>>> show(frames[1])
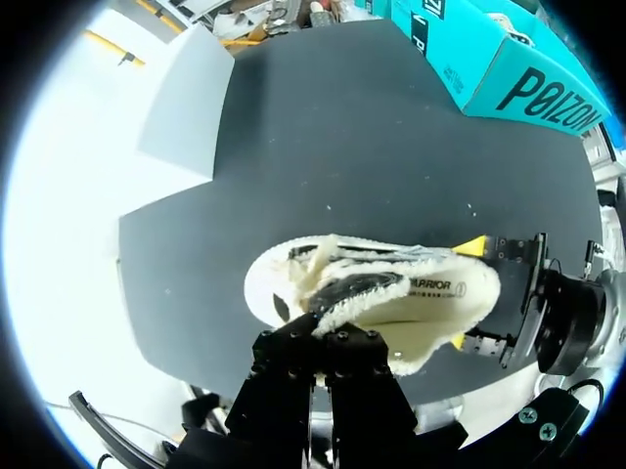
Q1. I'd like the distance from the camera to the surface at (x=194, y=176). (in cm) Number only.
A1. 24.0

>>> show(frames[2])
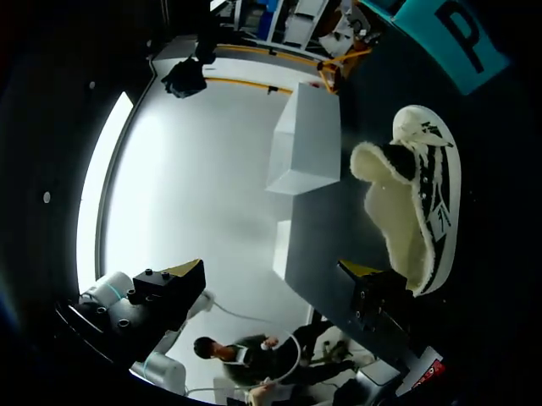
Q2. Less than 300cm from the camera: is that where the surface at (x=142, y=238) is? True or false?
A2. true

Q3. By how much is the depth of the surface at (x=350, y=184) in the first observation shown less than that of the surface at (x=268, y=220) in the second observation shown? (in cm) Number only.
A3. 145.2

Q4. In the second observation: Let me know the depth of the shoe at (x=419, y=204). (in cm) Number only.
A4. 12.2

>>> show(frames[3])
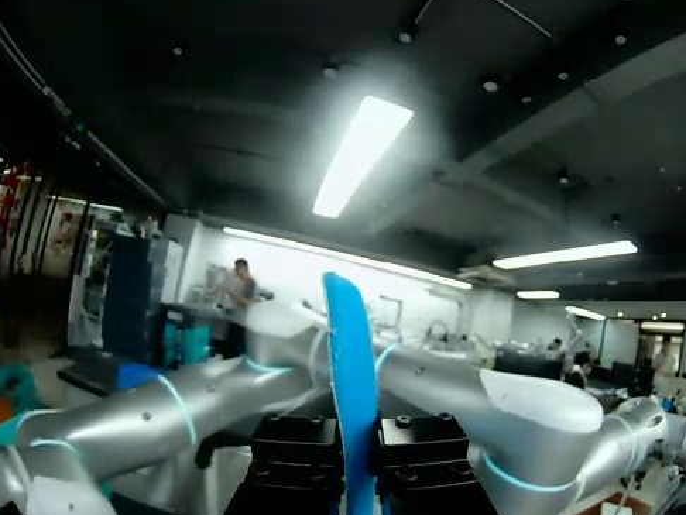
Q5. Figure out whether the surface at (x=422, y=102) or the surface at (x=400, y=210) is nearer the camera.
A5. surface at (x=422, y=102)

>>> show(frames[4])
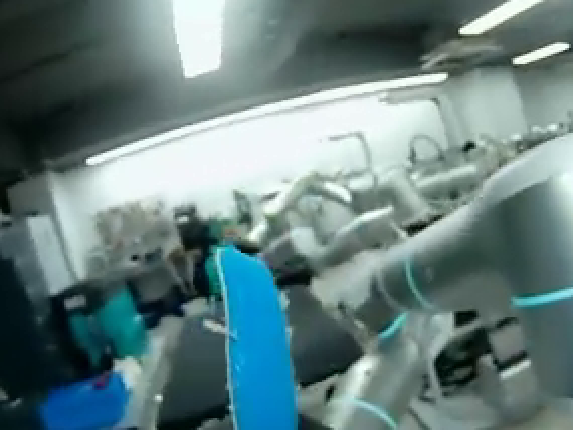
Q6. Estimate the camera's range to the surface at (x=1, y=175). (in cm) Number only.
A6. 465.1

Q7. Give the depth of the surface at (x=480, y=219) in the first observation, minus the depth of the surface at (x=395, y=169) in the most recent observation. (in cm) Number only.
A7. -107.7

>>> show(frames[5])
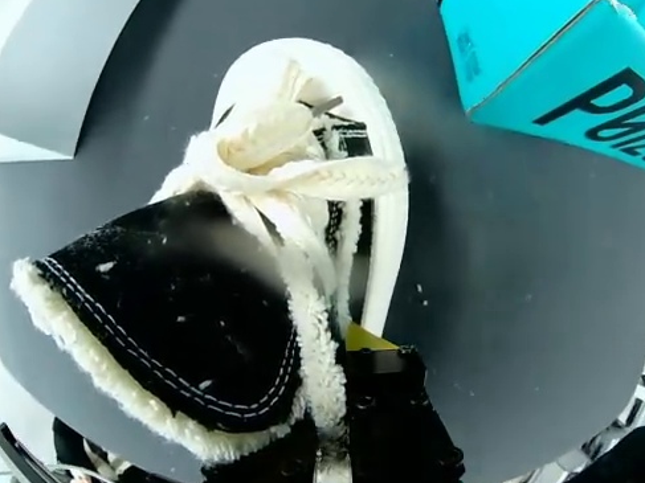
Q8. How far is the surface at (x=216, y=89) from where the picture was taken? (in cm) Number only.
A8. 18.8

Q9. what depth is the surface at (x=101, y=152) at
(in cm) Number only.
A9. 19.4

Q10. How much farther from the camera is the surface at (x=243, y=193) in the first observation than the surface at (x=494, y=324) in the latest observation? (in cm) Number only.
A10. 7.6

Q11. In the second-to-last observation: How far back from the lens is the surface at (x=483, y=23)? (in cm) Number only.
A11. 363.2

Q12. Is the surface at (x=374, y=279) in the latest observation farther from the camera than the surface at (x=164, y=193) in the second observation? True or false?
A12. false

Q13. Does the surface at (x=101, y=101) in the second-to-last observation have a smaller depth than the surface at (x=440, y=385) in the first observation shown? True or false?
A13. false

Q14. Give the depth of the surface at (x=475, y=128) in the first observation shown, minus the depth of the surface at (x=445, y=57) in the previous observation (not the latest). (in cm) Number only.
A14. -514.3

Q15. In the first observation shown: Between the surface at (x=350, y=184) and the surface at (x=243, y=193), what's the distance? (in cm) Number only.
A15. 14.1

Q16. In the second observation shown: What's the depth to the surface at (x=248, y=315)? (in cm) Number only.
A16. 153.8

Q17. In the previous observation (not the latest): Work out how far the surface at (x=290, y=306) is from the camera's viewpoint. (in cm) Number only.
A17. 203.0

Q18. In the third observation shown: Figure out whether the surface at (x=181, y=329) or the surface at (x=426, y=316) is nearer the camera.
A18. surface at (x=181, y=329)

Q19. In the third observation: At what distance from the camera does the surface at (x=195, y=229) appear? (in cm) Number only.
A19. 561.1

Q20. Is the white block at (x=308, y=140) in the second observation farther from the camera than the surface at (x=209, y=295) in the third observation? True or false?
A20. false

